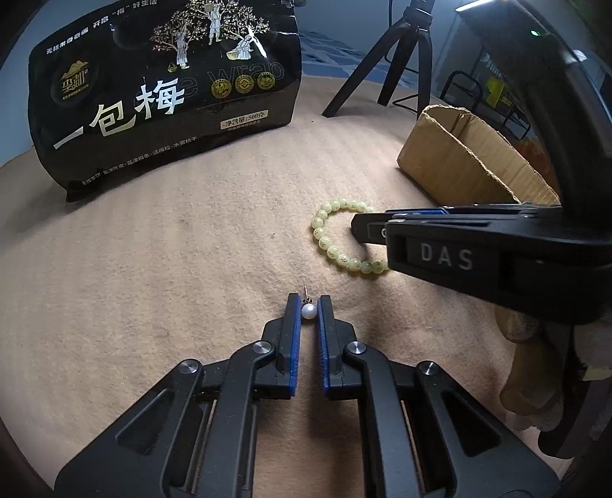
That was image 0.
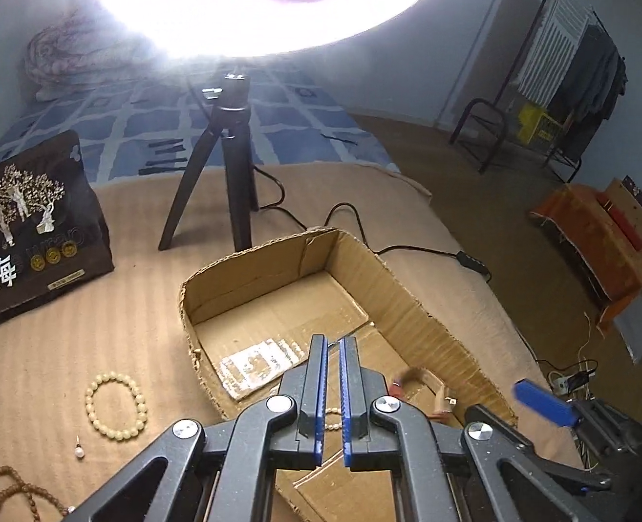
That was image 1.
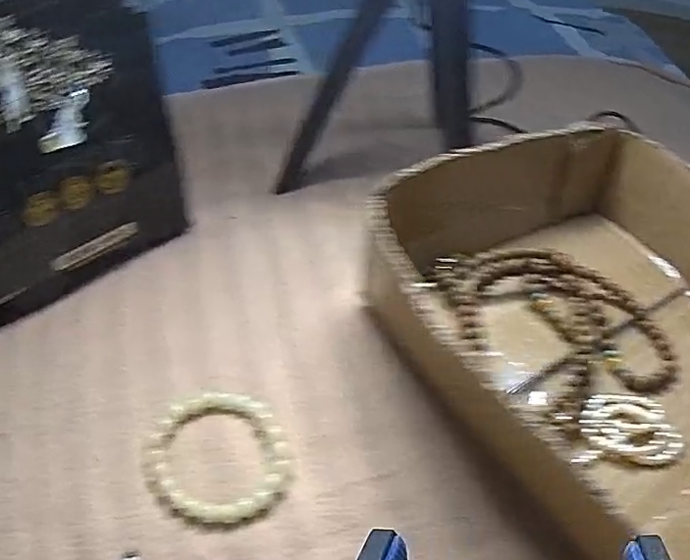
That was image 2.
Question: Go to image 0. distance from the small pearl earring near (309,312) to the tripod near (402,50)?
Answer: approx. 313 mm

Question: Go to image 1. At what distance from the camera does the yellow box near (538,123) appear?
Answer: approx. 1430 mm

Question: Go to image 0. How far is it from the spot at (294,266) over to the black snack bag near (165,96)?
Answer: approx. 155 mm

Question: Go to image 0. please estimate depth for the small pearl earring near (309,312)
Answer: approx. 116 mm

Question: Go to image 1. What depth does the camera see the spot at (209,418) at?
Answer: approx. 205 mm

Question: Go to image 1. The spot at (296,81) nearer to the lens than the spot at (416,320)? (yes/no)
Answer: no

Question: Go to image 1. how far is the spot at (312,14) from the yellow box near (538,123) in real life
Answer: approx. 2041 mm

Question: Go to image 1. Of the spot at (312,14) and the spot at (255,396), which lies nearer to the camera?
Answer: the spot at (312,14)

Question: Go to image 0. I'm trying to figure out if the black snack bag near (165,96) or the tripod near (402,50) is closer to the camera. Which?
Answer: the black snack bag

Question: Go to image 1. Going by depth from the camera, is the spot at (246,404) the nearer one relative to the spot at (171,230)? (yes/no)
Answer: yes

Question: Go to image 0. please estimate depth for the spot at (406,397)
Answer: approx. 63 mm

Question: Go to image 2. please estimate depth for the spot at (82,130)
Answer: approx. 276 mm

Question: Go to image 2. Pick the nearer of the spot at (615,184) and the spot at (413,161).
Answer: the spot at (615,184)

